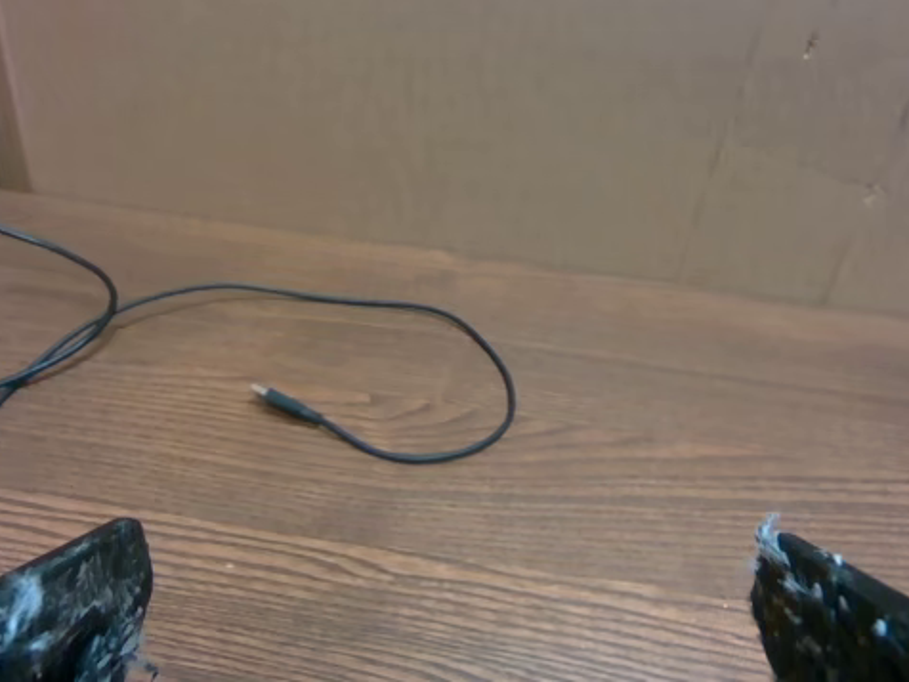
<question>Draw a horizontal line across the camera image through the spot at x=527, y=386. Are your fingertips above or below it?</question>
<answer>Below.</answer>
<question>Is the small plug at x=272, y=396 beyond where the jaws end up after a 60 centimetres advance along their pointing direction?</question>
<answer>Nope.</answer>
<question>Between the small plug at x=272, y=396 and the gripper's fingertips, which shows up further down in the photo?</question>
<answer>The gripper's fingertips.</answer>
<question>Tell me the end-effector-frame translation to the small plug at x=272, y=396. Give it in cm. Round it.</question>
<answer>Left by 12 centimetres; down by 13 centimetres; forward by 25 centimetres.</answer>
